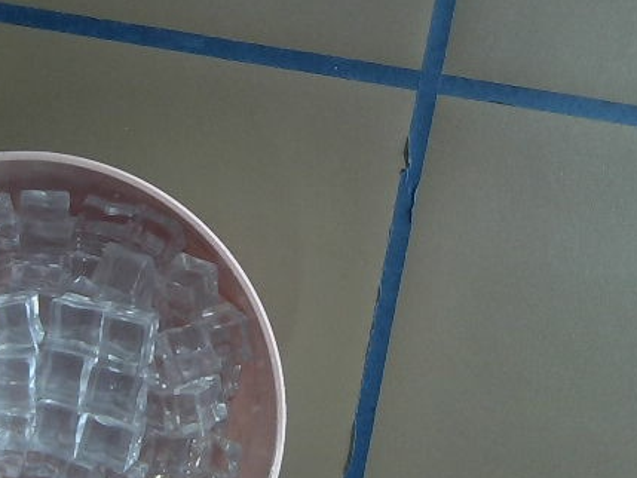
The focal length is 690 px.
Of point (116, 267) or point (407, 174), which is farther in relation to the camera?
point (407, 174)

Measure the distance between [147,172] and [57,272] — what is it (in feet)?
0.250

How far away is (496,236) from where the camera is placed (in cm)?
35.9

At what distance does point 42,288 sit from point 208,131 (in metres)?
0.115

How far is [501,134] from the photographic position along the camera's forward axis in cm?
35.5

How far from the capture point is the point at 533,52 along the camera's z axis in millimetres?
352

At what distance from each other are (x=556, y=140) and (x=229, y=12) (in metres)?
0.178

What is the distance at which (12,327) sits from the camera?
304mm

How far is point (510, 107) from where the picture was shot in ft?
1.162

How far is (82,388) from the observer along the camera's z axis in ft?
0.999

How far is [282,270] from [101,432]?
0.393ft

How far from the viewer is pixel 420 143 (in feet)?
1.164

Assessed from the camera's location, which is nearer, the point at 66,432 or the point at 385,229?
the point at 66,432

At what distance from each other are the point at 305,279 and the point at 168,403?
0.096m

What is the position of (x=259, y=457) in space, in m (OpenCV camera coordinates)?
(-0.026, 0.094, 0.293)

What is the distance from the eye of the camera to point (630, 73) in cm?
35.4

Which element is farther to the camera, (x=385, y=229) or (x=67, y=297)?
(x=385, y=229)

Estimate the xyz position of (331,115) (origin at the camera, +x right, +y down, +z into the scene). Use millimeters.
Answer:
(7, -63, 353)

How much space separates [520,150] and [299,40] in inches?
4.93

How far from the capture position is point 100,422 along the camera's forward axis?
306mm

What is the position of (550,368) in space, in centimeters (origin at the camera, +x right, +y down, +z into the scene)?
(11.9, 6.7, 36.4)
